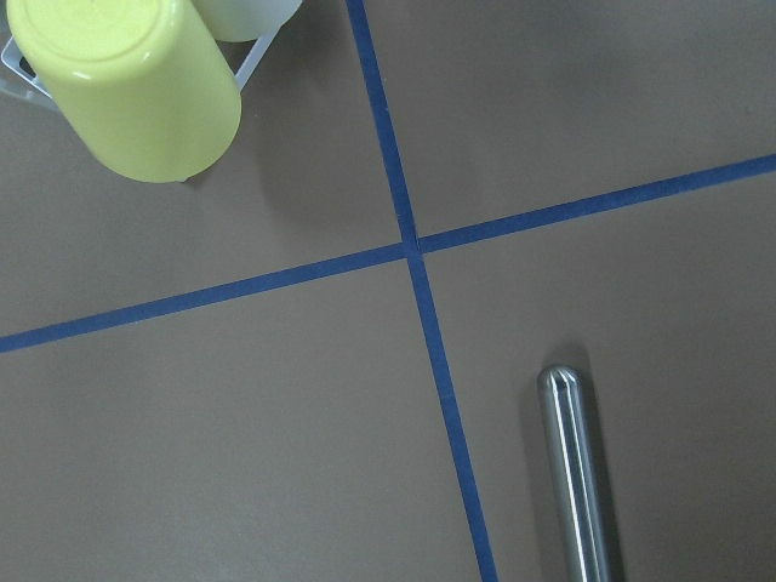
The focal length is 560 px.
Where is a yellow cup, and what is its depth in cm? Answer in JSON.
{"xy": [136, 72], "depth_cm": 19.1}
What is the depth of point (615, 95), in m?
0.324
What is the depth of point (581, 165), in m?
0.329
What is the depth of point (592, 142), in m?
0.327
